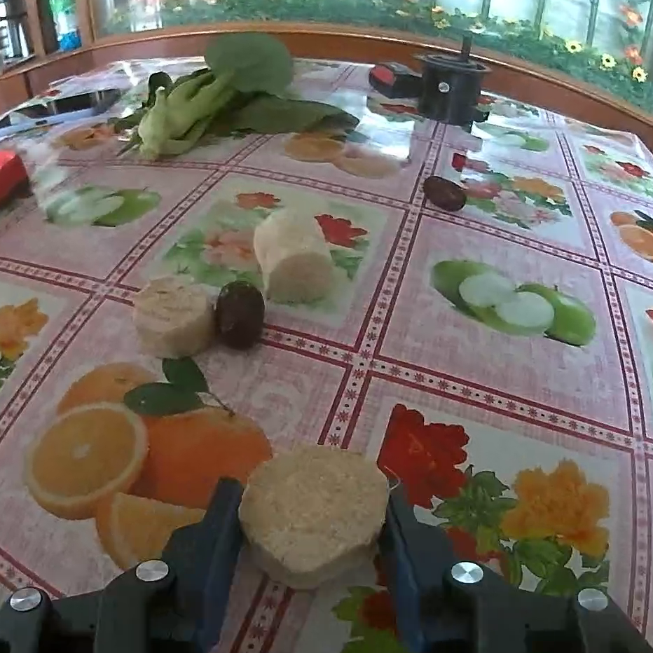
Which is at a greater distance from the camera, the fruit-and-flower printed cloth or the round pale slice located at (x=313, y=505)?
fruit-and-flower printed cloth
How wide does the round pale slice located at (x=313, y=505) measure? (Unit: millimeters) Just the number.
36
